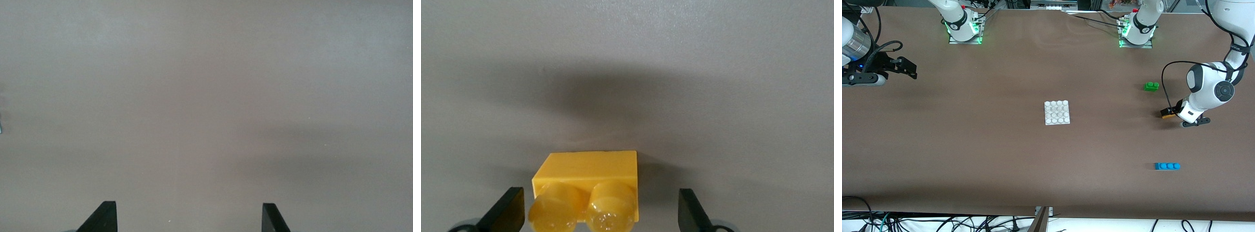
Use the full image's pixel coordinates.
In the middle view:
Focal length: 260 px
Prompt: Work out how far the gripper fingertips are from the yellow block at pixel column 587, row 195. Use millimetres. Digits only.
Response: 16

